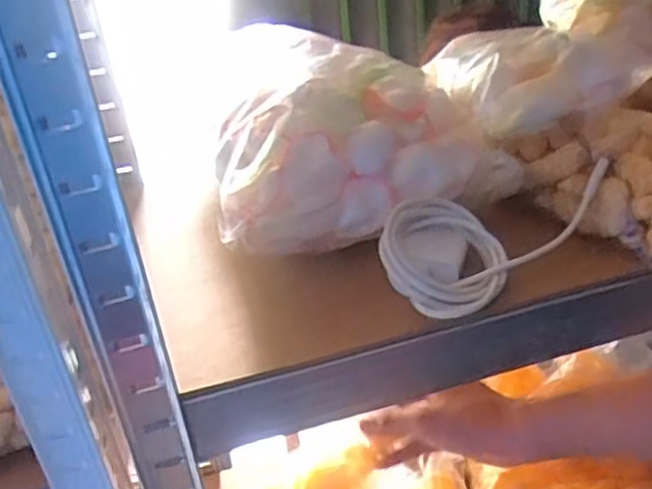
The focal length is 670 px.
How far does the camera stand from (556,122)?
458mm

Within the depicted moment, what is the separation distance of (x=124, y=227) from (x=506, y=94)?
268mm

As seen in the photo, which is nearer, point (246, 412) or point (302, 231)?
point (246, 412)

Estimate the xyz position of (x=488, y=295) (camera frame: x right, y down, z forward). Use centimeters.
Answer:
(9.6, 3.0, 39.9)

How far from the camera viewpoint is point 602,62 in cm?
44.6

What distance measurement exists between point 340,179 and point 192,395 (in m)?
0.17

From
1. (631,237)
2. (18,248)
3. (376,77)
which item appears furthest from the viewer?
(376,77)

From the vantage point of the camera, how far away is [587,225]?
44.6 centimetres

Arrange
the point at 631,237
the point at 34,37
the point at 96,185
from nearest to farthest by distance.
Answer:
1. the point at 34,37
2. the point at 96,185
3. the point at 631,237

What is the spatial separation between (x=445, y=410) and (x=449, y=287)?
139 mm

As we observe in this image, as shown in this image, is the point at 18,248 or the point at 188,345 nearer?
the point at 18,248

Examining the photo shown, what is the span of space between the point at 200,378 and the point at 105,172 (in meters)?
0.14

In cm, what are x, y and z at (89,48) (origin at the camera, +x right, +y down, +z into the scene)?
(-19.1, -15.8, 54.3)

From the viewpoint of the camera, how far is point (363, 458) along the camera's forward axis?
55.3 cm

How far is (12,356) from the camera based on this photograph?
380mm

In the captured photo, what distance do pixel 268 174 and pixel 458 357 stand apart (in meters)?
0.16

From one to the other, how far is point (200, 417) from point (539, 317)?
0.700 ft

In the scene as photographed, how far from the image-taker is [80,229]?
0.992 feet

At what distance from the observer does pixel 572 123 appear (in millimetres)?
464

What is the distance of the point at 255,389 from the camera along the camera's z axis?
1.249 feet

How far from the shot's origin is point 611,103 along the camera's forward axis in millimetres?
461

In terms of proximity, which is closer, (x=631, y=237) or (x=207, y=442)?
(x=207, y=442)

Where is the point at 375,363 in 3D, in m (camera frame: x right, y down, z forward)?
(0.029, 0.070, 0.397)
